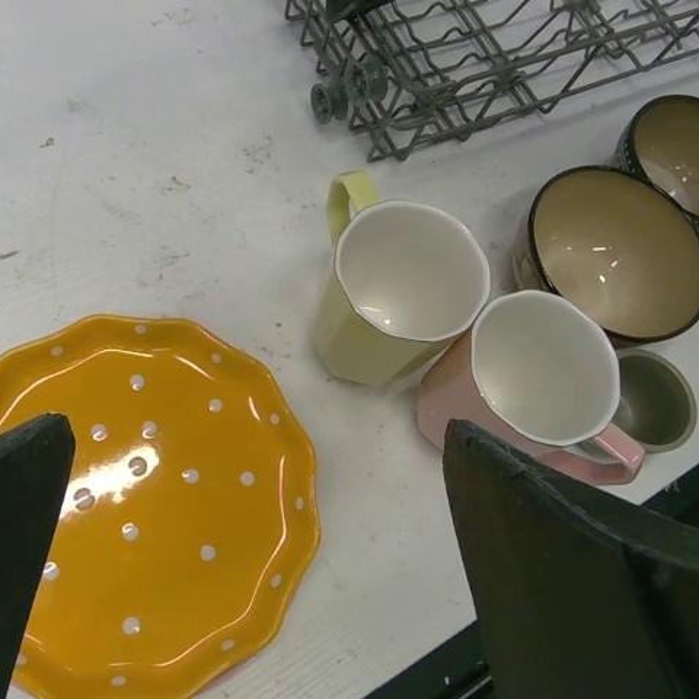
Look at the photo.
**Suppose the picture were reflected as in a mirror. Where would the gripper sit relative to the pink mug at <523, 379>, left or right? Format: JSON**
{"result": "right"}

**To tap the pink mug at <523, 379> on the edge farthest from the gripper, which edge should the gripper aim for, right or left as seen by the camera? Format: JSON**
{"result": "right"}

